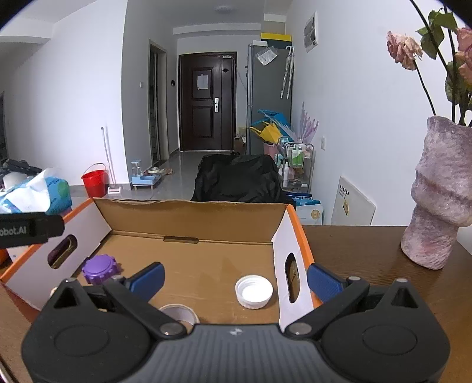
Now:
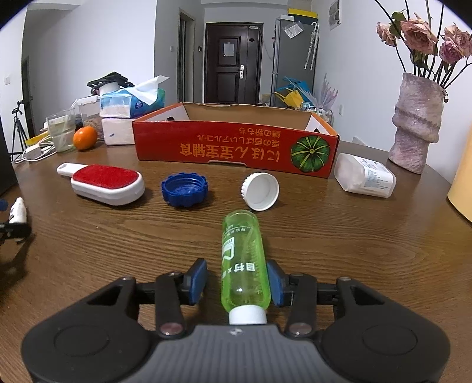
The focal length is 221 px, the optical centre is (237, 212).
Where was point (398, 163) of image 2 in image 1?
[416, 261]
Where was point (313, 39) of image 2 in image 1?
[288, 65]
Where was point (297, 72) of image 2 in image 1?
[273, 102]
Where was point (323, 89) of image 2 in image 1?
[302, 119]
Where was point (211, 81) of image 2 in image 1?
[185, 117]
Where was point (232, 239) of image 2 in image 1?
out of view
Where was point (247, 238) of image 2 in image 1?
out of view
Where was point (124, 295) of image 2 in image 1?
on the gripper
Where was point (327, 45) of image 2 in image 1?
[303, 70]
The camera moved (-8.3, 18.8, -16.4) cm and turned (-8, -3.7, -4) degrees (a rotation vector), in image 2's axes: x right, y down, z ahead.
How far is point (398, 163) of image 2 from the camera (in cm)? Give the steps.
Same point in image 1: (416, 261)
Lens distortion: too large to triangulate
Depth ≈ 42.6 cm
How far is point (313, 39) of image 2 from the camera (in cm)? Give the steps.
Same point in image 1: (288, 65)
Lens distortion: too large to triangulate
Depth ≈ 202.9 cm
